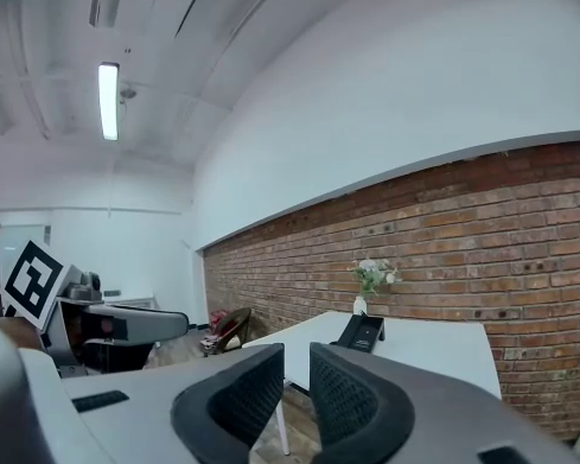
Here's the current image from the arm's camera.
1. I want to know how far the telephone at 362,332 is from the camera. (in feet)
1.7ft.
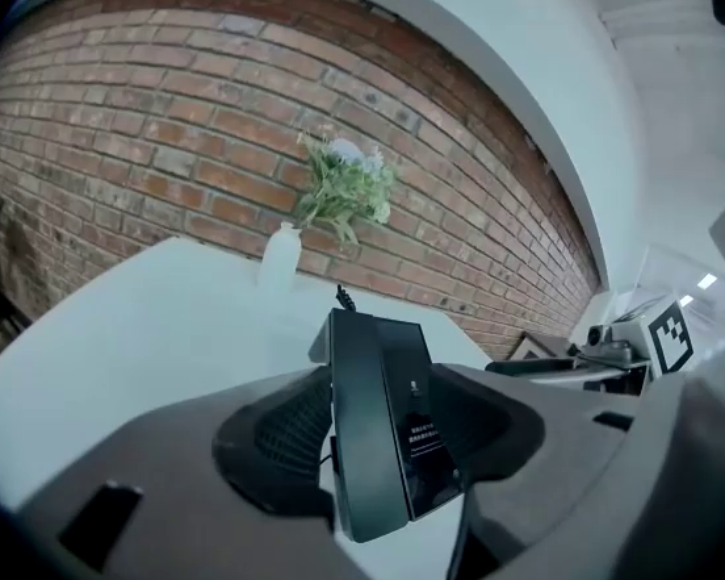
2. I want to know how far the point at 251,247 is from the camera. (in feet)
1.4ft.
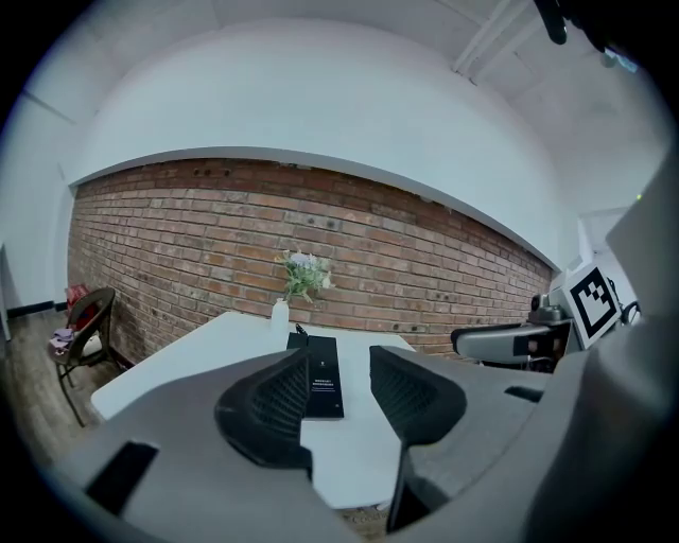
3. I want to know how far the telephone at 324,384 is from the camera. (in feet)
0.9ft.
